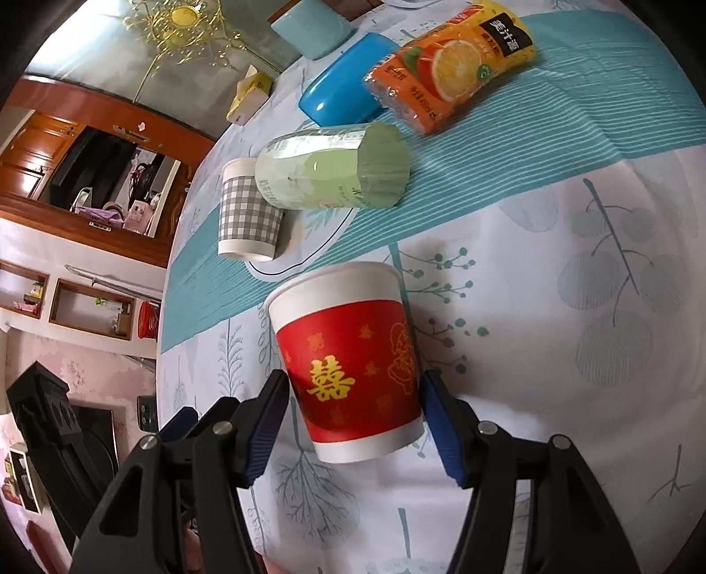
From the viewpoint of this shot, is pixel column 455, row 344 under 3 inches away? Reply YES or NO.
NO

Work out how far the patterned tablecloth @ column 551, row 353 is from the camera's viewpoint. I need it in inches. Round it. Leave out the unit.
4

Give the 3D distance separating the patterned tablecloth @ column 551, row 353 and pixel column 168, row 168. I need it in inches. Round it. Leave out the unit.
80

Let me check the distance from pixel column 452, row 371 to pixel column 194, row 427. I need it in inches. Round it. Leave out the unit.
5

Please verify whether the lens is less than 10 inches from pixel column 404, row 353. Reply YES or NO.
YES

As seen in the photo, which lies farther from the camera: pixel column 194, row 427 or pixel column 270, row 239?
pixel column 270, row 239

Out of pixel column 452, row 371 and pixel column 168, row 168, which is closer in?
pixel column 452, row 371

